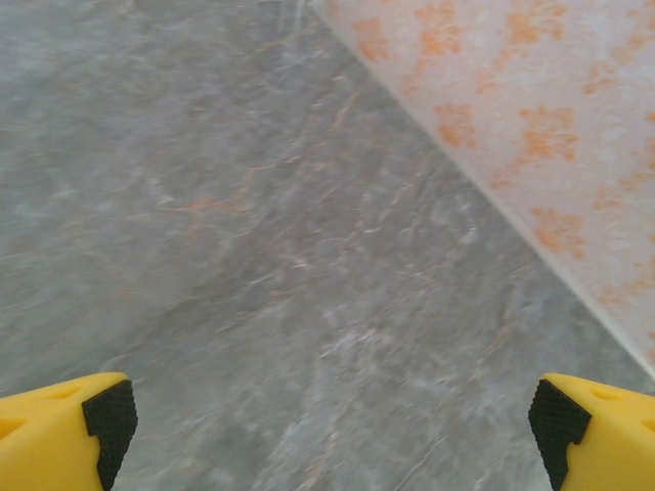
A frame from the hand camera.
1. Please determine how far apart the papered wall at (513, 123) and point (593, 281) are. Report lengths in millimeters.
Roughly 159 millimeters in a straight line.
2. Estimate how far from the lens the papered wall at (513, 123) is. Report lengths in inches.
The depth is 13.8 inches.
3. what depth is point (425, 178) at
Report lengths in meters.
I'd say 0.327 meters.
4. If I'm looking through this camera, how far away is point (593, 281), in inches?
It's 14.0 inches away.
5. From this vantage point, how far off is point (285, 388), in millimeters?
Maybe 231 millimeters.
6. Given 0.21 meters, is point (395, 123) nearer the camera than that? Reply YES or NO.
NO
